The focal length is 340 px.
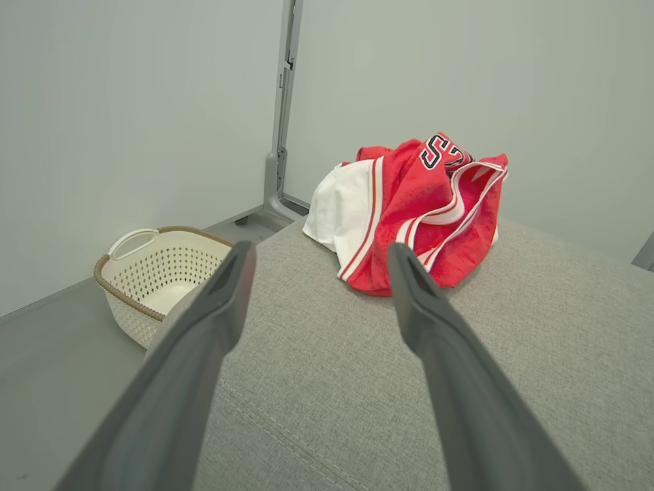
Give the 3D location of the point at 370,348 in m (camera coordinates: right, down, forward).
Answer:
(0.035, 0.083, 0.275)

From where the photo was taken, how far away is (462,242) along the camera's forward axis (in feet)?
1.12

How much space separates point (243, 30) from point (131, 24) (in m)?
0.27

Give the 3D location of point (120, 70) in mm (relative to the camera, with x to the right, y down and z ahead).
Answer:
(-355, -301, 537)

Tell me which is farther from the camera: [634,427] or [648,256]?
[648,256]

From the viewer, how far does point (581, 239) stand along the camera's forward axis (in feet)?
2.48

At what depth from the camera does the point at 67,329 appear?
598mm

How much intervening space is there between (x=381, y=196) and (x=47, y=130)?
0.53 m

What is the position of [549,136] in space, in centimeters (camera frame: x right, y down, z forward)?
(47.5, -23.3, 71.6)

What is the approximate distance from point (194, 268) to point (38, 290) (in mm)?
287

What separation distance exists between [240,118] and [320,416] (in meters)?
0.76

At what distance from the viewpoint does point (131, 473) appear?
0.162ft

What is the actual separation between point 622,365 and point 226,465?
0.33 meters

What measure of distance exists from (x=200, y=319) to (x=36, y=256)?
2.170 ft

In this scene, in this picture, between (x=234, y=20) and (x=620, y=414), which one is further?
(x=234, y=20)

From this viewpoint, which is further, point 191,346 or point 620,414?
point 620,414

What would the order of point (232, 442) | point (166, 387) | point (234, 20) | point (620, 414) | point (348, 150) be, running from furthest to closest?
1. point (348, 150)
2. point (234, 20)
3. point (620, 414)
4. point (232, 442)
5. point (166, 387)

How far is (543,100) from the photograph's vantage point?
2.284 ft

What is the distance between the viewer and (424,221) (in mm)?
320

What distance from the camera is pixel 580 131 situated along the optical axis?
0.68m

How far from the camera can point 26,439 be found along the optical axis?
0.44 m

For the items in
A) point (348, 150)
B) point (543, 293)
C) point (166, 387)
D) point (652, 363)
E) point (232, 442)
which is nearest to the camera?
point (166, 387)

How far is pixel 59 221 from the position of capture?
0.55 m
